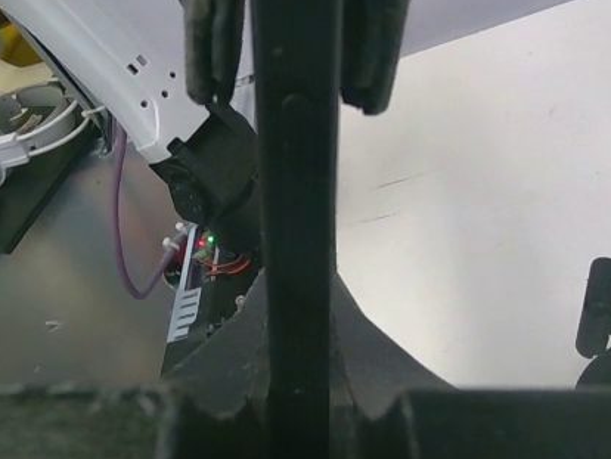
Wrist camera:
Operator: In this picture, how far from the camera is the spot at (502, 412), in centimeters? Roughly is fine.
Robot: 3 centimeters
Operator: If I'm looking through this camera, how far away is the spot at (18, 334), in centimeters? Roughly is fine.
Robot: 63 centimeters
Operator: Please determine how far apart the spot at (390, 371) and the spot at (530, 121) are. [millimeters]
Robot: 506 millimeters
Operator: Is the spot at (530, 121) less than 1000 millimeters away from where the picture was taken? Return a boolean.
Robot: true
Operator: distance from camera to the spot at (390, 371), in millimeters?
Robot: 83 millimeters
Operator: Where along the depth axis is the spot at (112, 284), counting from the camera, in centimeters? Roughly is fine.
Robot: 63 centimeters
